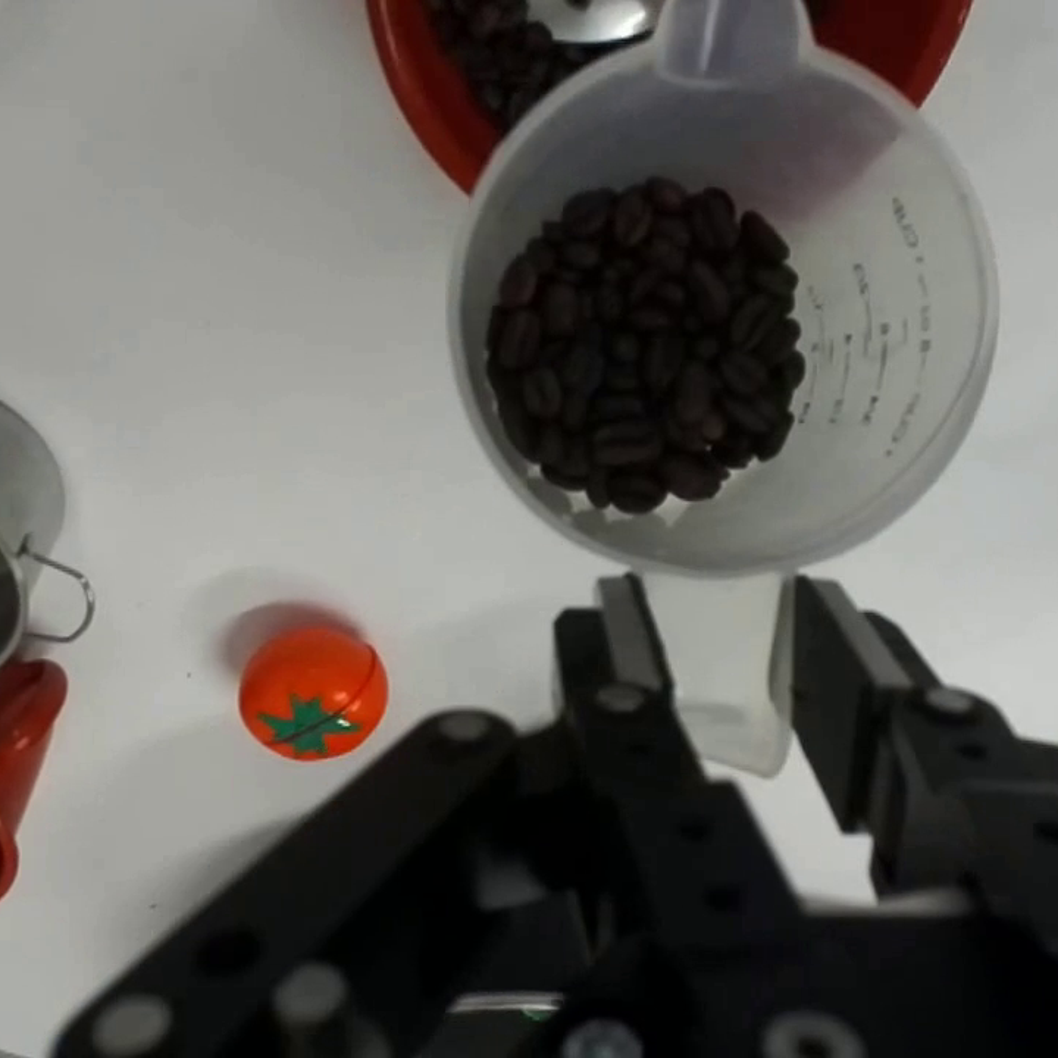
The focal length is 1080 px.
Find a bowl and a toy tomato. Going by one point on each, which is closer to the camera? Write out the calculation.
Bowl: at (423, 97), depth: about 28.6 cm
Toy tomato: at (312, 691), depth: about 43.7 cm
Comparison: 28.6 < 43.7
Closer to the camera: bowl
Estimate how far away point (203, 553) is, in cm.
43.3
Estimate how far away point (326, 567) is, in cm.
44.3
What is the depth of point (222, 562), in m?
0.437
